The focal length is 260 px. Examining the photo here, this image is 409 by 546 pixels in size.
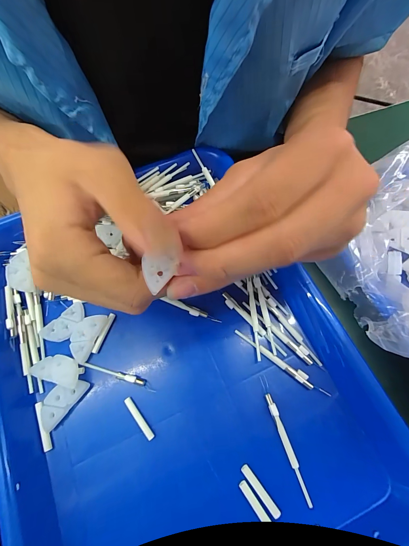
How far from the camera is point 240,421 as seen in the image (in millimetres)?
196

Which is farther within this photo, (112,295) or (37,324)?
(37,324)

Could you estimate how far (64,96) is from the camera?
17.5 cm

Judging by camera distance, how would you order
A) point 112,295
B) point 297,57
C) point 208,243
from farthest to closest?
point 297,57, point 112,295, point 208,243

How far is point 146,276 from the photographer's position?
136mm

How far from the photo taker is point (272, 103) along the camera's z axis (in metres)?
0.218

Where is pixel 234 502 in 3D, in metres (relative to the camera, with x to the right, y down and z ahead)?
(0.020, 0.150, 0.173)

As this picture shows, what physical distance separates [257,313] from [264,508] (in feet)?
0.421

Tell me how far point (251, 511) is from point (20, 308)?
0.232 meters

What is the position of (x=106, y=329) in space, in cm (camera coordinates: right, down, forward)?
(-8.1, 4.6, 21.8)

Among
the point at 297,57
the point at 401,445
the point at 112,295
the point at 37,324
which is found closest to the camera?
the point at 112,295

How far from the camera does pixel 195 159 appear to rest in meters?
0.257

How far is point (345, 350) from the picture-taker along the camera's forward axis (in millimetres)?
192

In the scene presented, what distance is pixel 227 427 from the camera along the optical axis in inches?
7.65

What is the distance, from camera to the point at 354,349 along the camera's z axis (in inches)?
7.34

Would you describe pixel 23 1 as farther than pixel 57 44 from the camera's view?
No

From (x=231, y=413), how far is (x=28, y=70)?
10.32 inches

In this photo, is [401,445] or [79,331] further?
[79,331]

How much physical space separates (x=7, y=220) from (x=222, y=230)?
0.761 feet

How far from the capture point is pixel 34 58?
15.2 cm

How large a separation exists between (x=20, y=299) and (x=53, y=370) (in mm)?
74

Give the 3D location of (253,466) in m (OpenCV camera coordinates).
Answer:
(0.034, 0.133, 0.182)

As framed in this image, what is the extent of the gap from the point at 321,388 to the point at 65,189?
0.212 meters
